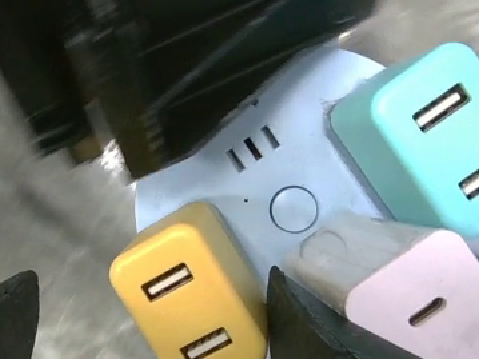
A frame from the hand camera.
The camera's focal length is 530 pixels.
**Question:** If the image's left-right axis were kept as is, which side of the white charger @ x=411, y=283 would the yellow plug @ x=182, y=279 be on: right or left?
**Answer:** left

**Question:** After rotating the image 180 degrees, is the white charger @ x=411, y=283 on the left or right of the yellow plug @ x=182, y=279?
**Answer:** left

